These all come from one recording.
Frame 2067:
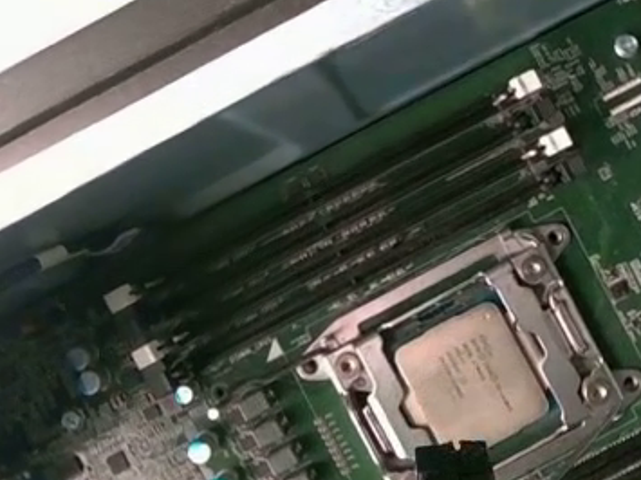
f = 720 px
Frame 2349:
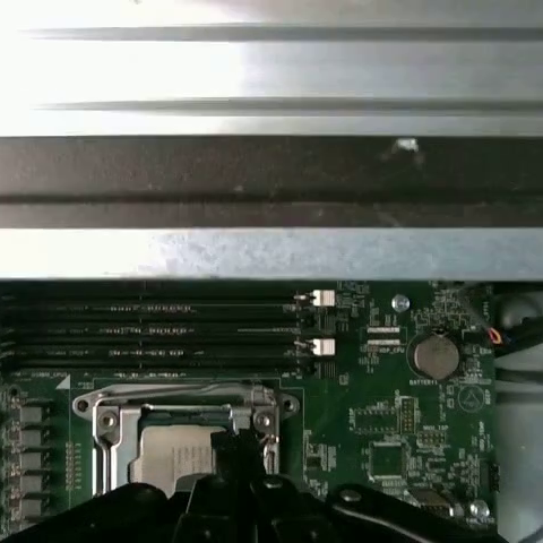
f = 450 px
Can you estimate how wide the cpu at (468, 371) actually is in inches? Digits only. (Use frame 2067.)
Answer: 1.7
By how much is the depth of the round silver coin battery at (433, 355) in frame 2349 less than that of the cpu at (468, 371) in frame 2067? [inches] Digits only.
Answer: 1.4
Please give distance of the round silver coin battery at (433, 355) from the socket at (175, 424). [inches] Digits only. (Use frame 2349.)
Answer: 4.7
